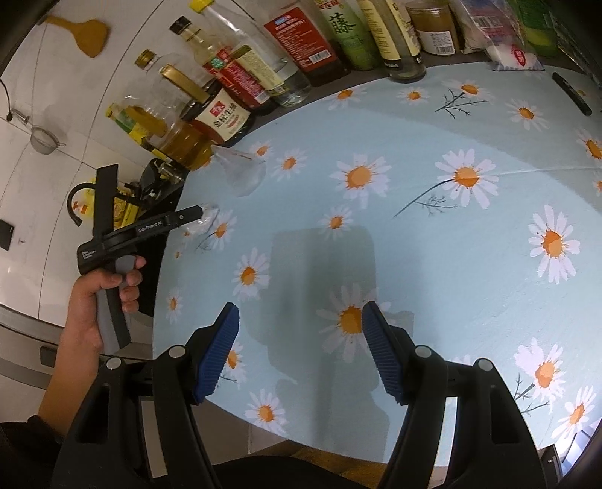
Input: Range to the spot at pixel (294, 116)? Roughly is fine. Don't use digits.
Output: Thirty-one centimetres.
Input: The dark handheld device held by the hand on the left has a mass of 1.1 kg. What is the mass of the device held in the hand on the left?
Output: 1.1 kg
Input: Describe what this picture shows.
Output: A hand on the left holds a dark handheld device beside a table with a light blue daisy-patterned cloth, with bottles and jars lined up along the far edge and two black gripper fingers in the foreground.
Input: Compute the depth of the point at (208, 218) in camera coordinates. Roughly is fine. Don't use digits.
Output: Thirty-two centimetres.
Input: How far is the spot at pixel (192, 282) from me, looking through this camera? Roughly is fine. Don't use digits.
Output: Thirty-two centimetres.
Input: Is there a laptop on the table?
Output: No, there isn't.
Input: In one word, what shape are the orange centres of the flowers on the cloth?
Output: Round
